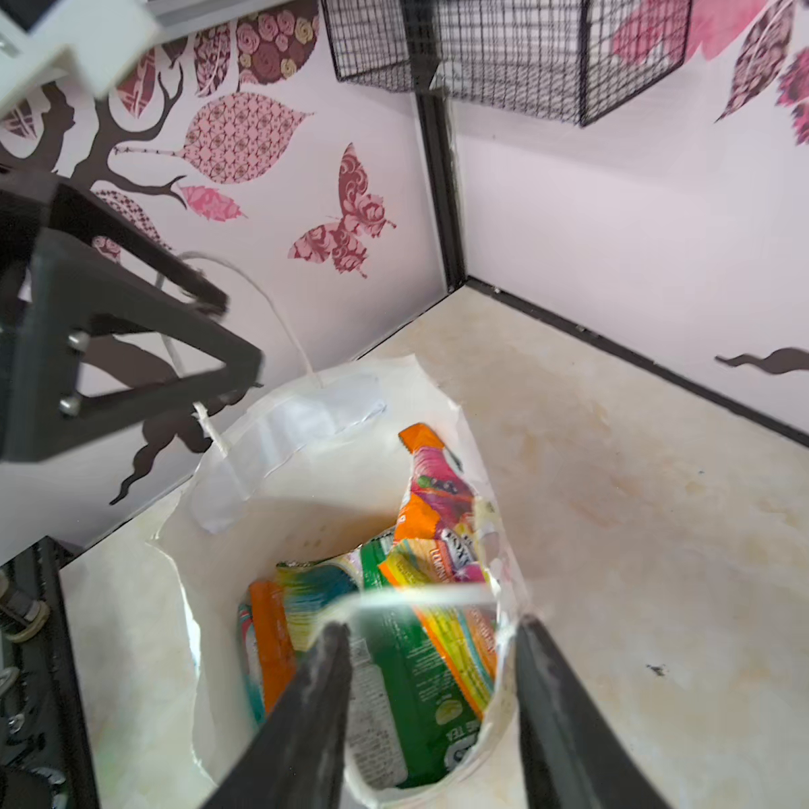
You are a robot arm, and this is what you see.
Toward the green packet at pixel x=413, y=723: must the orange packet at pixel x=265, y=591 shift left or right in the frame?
right

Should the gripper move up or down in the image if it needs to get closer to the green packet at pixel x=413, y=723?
down

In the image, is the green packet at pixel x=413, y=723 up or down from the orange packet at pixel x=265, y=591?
down

